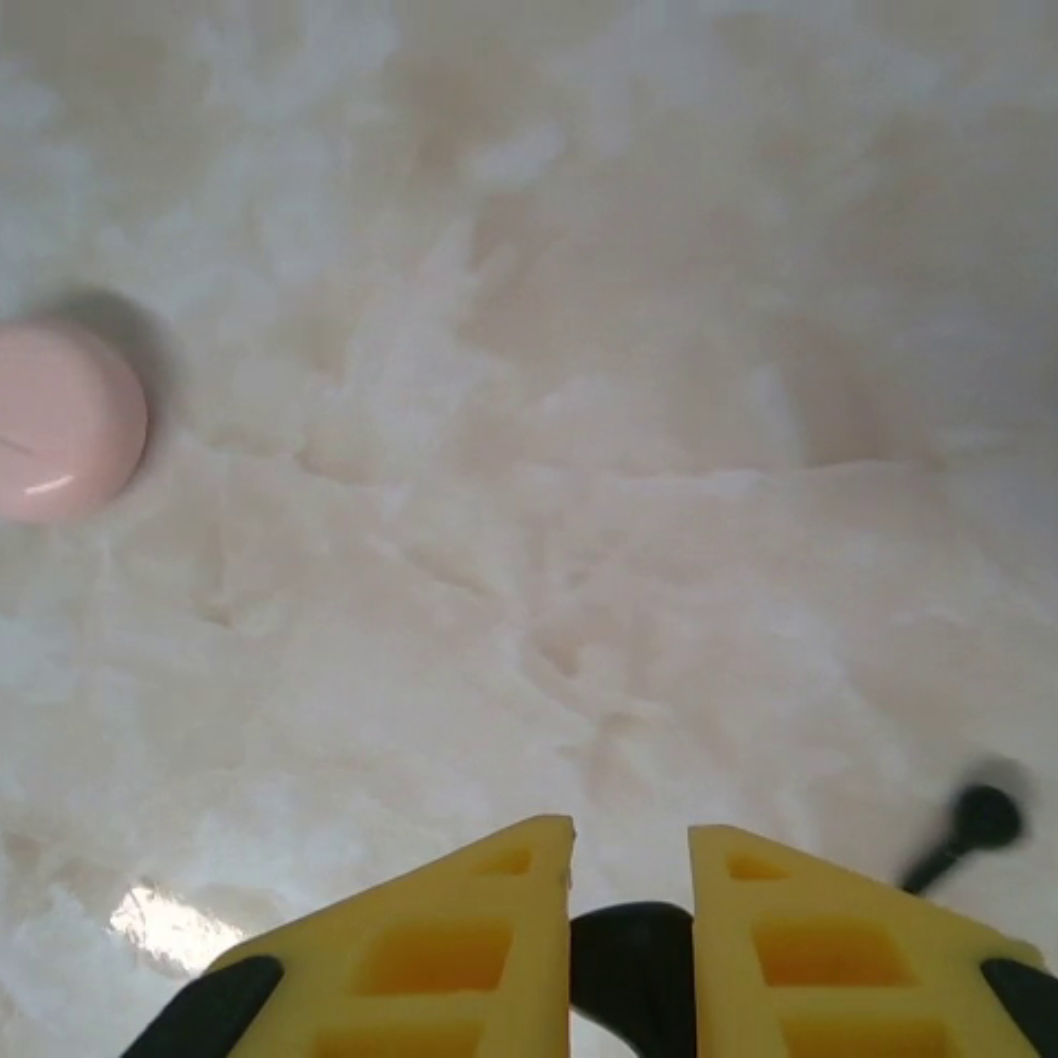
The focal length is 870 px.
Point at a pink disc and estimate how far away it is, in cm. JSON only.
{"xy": [40, 406], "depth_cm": 20.0}
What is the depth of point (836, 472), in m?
0.204
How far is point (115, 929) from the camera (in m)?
0.209
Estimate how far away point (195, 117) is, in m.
0.223
